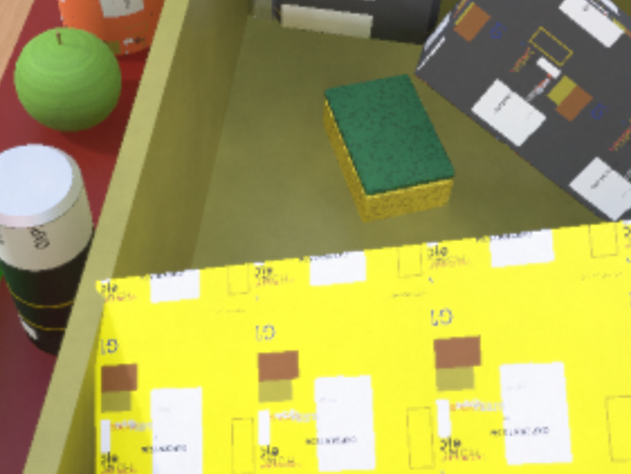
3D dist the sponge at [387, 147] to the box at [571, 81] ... 124 mm
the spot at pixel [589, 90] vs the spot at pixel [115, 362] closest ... The spot at pixel [115, 362]
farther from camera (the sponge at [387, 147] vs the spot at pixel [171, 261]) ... The sponge at [387, 147]
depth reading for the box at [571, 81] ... 578 mm
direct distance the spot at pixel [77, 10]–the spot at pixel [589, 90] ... 355 mm
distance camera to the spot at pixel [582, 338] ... 339 mm
